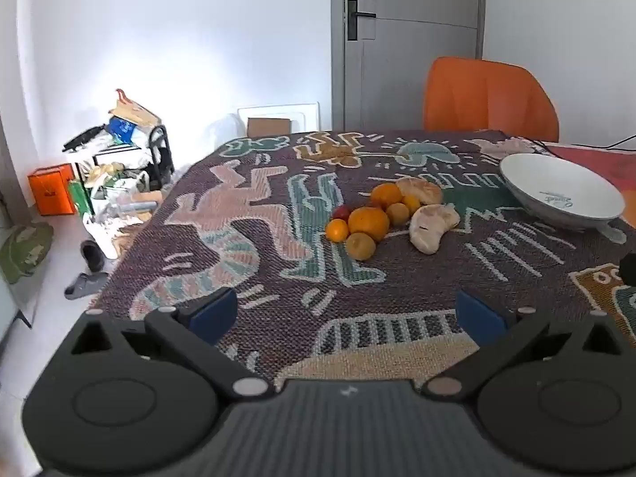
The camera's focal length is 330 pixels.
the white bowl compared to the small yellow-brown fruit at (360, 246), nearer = small yellow-brown fruit
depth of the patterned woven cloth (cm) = 37.4
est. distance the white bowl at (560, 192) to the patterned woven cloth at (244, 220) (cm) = 46.4
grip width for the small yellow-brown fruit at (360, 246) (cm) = 2.9
